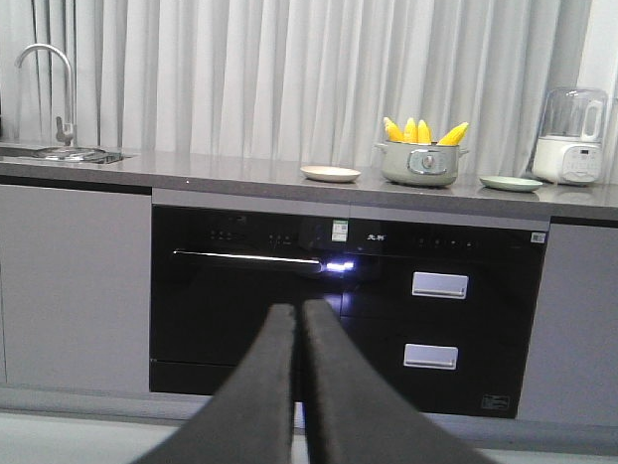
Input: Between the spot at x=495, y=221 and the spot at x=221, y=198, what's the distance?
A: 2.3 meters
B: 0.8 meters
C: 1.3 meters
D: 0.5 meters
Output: B
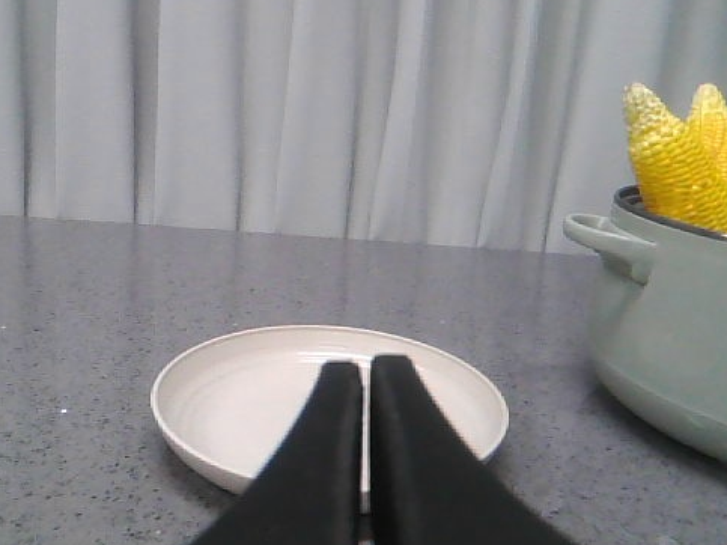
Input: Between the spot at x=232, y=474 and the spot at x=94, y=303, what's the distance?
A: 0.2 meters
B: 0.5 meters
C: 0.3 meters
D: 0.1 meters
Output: C
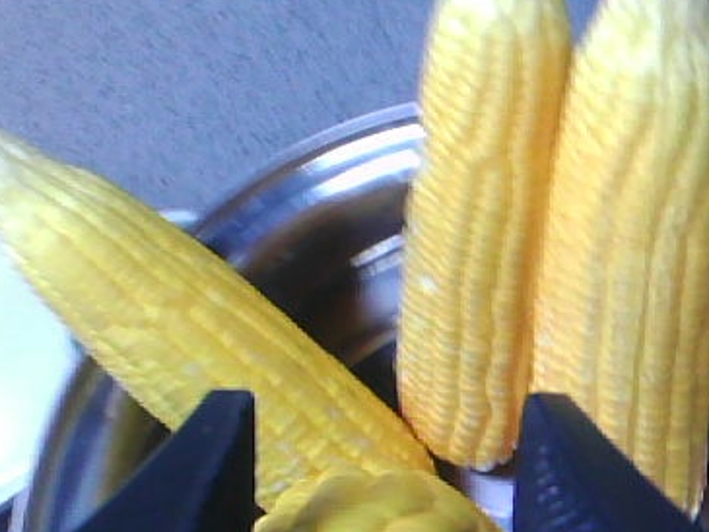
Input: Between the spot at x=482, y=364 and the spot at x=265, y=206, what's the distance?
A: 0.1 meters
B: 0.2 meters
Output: A
